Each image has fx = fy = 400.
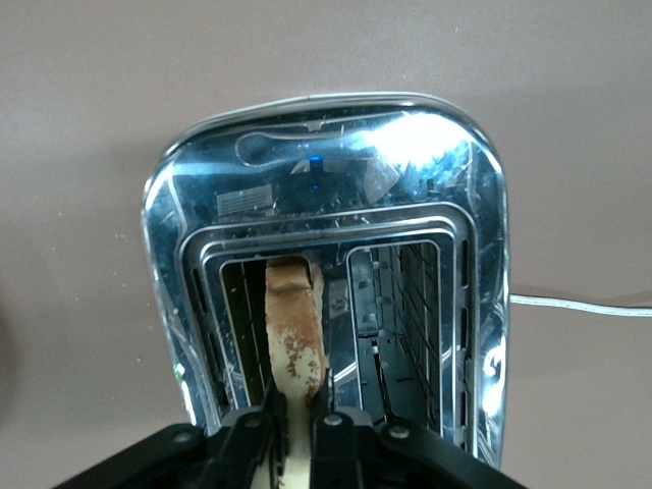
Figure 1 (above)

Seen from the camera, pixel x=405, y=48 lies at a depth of twelve inches.
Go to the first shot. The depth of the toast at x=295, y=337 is five inches.
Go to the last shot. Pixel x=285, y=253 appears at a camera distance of six inches.
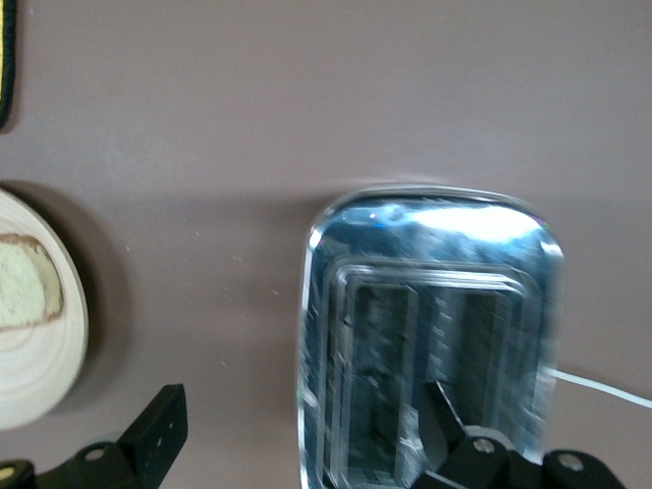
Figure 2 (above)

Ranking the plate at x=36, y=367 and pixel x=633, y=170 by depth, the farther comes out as the plate at x=36, y=367.
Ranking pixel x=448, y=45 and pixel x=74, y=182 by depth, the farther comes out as pixel x=74, y=182.
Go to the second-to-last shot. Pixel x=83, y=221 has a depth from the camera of thirteen inches.
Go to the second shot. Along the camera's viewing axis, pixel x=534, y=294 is nine inches out.
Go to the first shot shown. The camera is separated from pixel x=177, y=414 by sixteen inches.
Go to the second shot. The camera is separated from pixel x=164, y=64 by sixteen inches.
